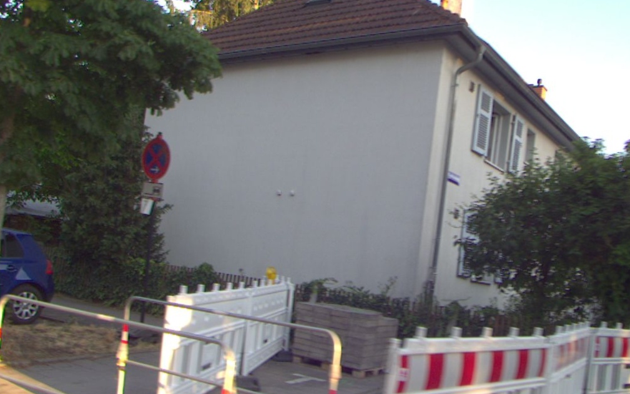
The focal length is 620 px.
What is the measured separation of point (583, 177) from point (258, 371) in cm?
509

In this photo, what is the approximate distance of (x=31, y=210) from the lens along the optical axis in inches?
938

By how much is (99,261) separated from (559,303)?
32.2 feet

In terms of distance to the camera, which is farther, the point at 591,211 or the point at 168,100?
the point at 168,100

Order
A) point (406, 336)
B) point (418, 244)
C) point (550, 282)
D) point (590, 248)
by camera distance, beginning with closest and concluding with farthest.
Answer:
point (590, 248), point (550, 282), point (406, 336), point (418, 244)

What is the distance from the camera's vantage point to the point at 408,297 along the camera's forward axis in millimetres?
11455

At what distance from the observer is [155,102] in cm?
883

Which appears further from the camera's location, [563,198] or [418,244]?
[418,244]

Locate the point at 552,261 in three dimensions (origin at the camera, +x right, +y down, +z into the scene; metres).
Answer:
(3.45, 0.89, 8.63)

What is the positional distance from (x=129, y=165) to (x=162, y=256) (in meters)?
2.70

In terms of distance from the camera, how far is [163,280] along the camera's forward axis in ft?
43.1

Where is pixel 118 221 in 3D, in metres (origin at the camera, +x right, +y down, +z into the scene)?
(-4.20, 0.56, 13.86)

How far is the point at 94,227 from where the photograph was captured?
14.0m

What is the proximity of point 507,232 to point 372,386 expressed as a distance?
2.77 m

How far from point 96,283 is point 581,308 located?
33.7 feet

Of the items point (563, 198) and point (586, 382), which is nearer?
point (586, 382)

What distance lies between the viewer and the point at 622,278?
27.3 ft

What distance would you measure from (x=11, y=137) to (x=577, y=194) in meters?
7.32

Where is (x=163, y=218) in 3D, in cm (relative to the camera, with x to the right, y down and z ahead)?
(-381, 59, 1619)

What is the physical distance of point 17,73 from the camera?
7.10 meters

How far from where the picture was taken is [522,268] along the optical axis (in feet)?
29.2

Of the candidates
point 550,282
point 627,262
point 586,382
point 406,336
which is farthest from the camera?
point 406,336

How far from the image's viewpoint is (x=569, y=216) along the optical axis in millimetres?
8165
